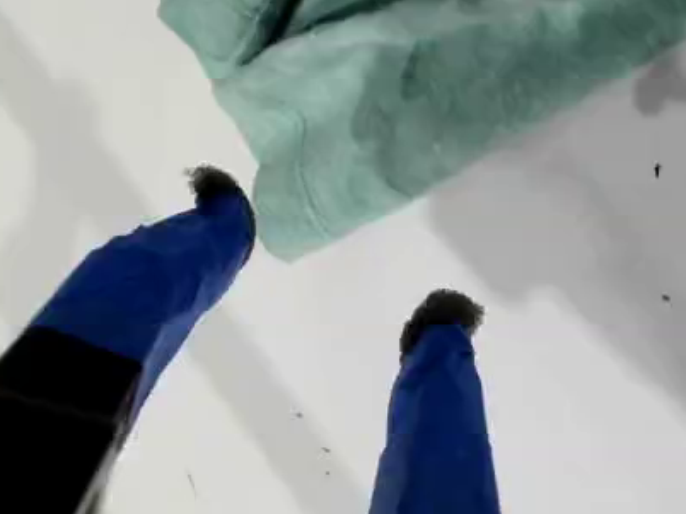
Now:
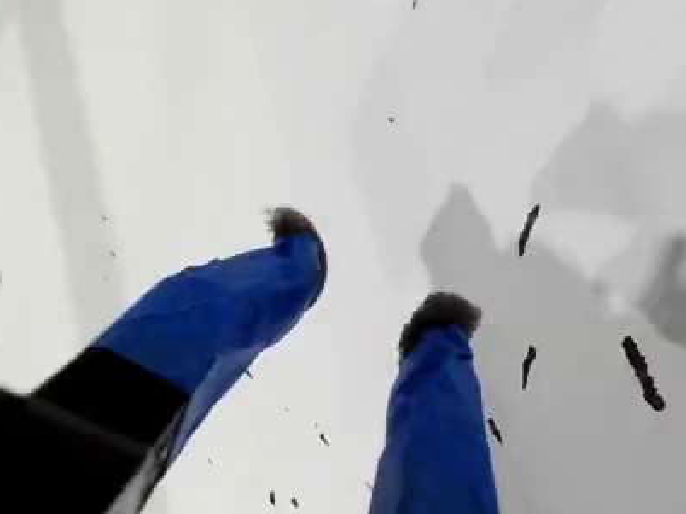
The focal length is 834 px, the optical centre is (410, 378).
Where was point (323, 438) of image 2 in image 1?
out of view
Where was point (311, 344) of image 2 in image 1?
out of view
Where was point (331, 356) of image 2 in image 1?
out of view
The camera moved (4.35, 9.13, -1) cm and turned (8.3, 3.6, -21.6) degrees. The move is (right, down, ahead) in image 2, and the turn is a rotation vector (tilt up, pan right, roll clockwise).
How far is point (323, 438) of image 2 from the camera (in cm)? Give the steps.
Match in image 1: out of view, so can't triangulate
Estimated depth ≈ 20.9 cm
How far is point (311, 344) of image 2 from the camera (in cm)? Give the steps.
Match in image 1: out of view, so can't triangulate
Estimated depth ≈ 20.9 cm
